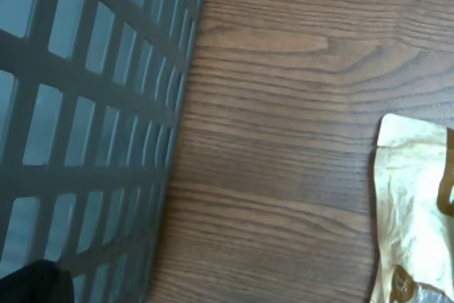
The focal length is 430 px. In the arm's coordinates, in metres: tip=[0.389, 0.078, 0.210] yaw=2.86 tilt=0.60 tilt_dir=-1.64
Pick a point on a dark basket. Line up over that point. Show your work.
Dark basket: pixel (5, 94)
Where the gripper would land: (310, 219)
Gap right in the image ≈ -0.072 m
Gap up in the image ≈ 0.047 m
Image right, in the arm's axes = (cos(yaw), sin(yaw)) = (cos(2.86), sin(2.86)) = (-0.961, 0.278)
Image up, in the arm's axes = (-sin(yaw), cos(yaw)) = (-0.278, -0.961)
Move = gap right × image right + gap up × image up = -0.072 × (-0.961, 0.278) + 0.047 × (-0.278, -0.961) = (0.056, -0.065) m
New position = tip + move = (0.389, 0.078) + (0.056, -0.065) = (0.445, 0.013) m
Distance to move = √(0.056² + (-0.065)²) = 0.086 m
Lined up already (within 0.02 m)? 0.086 ≥ 0.02, so no
